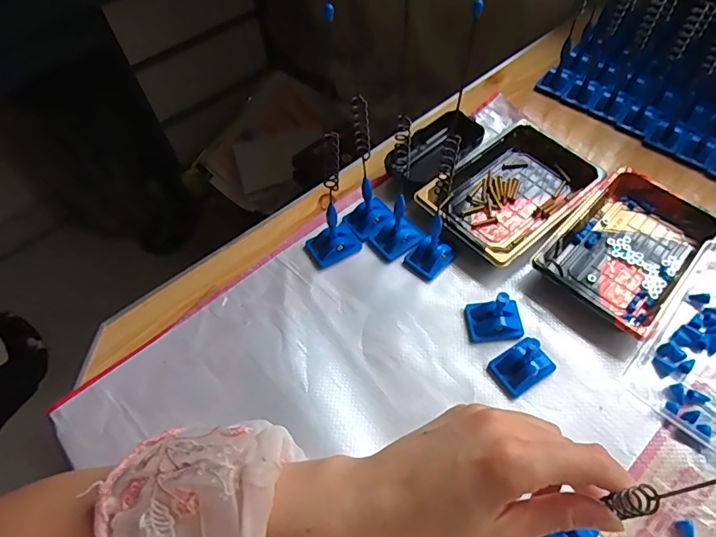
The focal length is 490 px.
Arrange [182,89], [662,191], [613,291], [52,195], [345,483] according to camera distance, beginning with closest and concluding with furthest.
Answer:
[345,483], [613,291], [662,191], [182,89], [52,195]

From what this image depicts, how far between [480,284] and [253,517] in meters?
0.268

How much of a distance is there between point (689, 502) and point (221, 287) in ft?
1.301

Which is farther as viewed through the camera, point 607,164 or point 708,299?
point 607,164

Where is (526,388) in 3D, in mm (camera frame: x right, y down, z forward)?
(132, 93, 370)

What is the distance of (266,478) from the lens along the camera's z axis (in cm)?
25.3

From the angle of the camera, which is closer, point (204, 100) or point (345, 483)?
point (345, 483)

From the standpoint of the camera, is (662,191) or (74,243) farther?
(74,243)

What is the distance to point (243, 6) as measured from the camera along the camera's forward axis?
1050 mm

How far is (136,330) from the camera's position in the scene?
1.392ft

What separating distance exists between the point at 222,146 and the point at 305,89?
23.8 centimetres

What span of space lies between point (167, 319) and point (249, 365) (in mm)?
93

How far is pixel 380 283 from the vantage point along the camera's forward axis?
0.433 metres

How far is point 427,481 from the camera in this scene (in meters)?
0.236

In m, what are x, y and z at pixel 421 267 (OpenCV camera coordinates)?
(0.058, -0.001, 0.435)

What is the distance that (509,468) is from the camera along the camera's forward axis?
219mm

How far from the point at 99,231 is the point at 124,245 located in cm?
8.0

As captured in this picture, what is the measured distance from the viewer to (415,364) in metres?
0.391

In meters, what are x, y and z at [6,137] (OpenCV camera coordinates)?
(-0.764, -0.286, 1.118)

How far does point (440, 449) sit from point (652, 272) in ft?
0.975

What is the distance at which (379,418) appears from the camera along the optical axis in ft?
1.208

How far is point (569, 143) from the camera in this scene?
509mm

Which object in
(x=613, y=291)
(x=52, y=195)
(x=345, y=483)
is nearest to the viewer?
(x=345, y=483)
